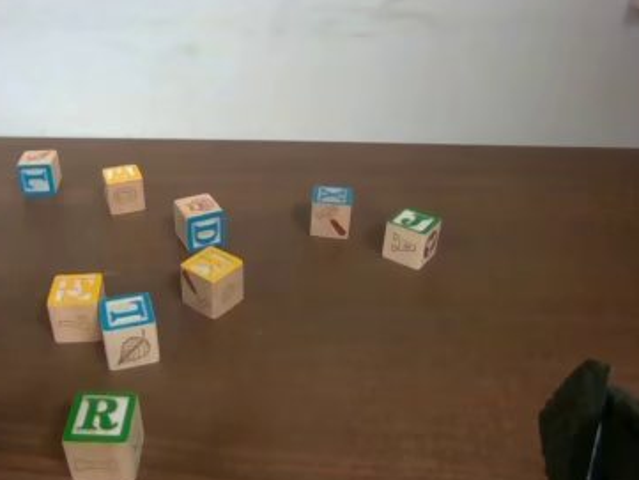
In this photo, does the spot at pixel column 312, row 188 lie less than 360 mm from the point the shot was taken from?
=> nope
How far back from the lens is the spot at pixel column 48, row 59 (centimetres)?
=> It's about 55 cm away.
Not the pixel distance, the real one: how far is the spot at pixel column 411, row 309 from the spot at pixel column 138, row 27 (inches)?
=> That's roughly 15 in.
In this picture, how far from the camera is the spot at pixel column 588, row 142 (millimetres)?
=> Looks like 649 mm.
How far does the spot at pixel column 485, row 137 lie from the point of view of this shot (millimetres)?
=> It's roughly 638 mm from the lens.
